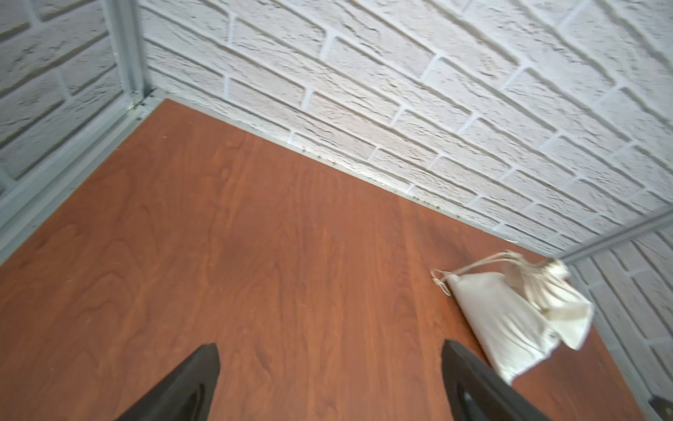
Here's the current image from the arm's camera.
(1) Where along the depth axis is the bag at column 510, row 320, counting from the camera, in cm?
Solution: 38.1 cm
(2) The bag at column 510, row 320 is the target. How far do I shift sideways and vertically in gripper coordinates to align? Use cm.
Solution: right 28.9 cm and down 22.3 cm
